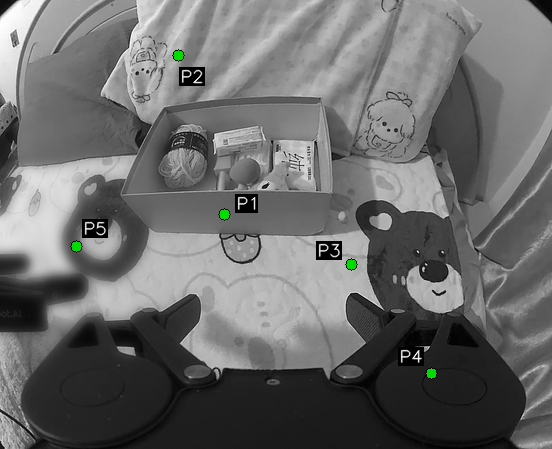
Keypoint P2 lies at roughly 34.8 cm from the camera.
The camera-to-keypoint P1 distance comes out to 33.9 cm.
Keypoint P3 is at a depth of 35.5 cm.
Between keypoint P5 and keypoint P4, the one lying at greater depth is keypoint P5.
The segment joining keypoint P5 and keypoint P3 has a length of 49.0 cm.
